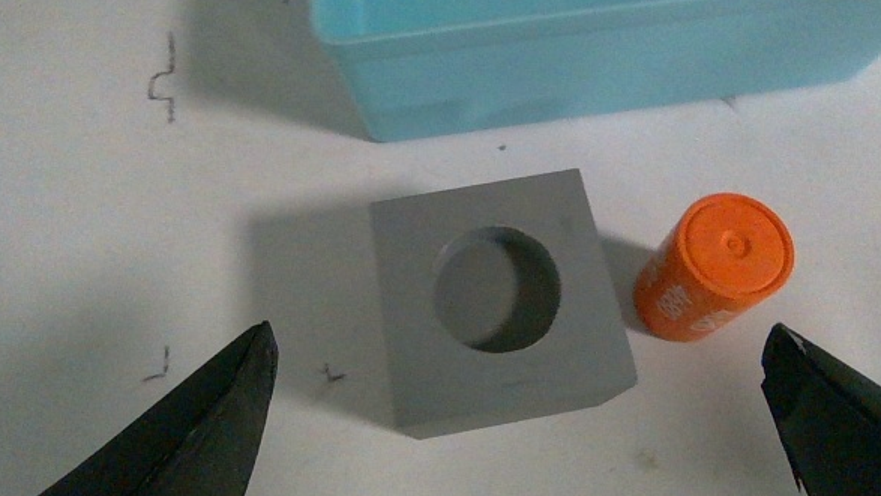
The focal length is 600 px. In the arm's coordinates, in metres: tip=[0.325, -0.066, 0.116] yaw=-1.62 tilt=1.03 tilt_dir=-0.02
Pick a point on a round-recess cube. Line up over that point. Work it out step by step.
Round-recess cube: pixel (581, 331)
Where the gripper would land: (476, 459)
Gap right in the image ≈ 0.038 m
Gap up in the image ≈ 0.037 m
Image right, in the arm's axes = (cos(yaw), sin(yaw)) = (cos(-1.62), sin(-1.62)) = (-0.049, -0.999)
Image up, in the arm's axes = (-sin(yaw), cos(yaw)) = (0.999, -0.049)
Move = gap right * image right + gap up * image up = 0.038 * (-0.049, -0.999) + 0.037 * (0.999, -0.049) = (0.035, -0.040) m
Target = tip + move = (0.325, -0.066) + (0.035, -0.040) = (0.360, -0.106) m
Length of the move = sqrt(0.035^2 + (-0.040)^2) = 0.053 m
Lined up before moving (within 0.02 m)? 0.053 >= 0.02, so no
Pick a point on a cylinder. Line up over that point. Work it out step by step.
Cylinder: pixel (715, 266)
Where the gripper would land: (476, 459)
Gap right in the image ≈ 0.091 m
Gap up in the image ≈ 0.062 m
Image right, in the arm's axes = (cos(yaw), sin(yaw)) = (cos(-1.62), sin(-1.62)) = (-0.049, -0.999)
Image up, in the arm's axes = (-sin(yaw), cos(yaw)) = (0.999, -0.049)
Move = gap right * image right + gap up * image up = 0.091 * (-0.049, -0.999) + 0.062 * (0.999, -0.049) = (0.057, -0.094) m
Target = tip + move = (0.325, -0.066) + (0.057, -0.094) = (0.382, -0.160) m
Length of the move = sqrt(0.057^2 + (-0.094)^2) = 0.110 m
Lined up before moving (within 0.02 m)? 0.110 >= 0.02, so no
